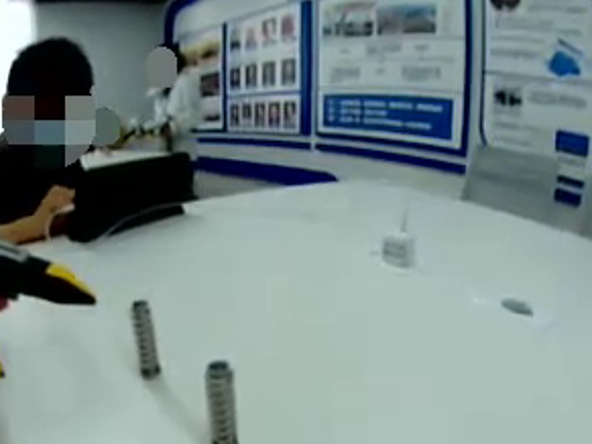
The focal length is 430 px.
distance from camera to pixel x=466, y=163?
=> 2.22 metres.
Depth comparison between pixel x=143, y=62 and pixel x=517, y=212: which is farther?
=> Pixel x=143, y=62.
what depth is pixel x=302, y=31 at
=> 2.99 metres.
Compute the depth of pixel x=452, y=47 in camera coordinates.
=> 2.15 metres.
At what distance from the camera does pixel x=576, y=271 appear?
=> 0.58 metres.
Range to pixel x=560, y=275?
=> 0.55 metres.
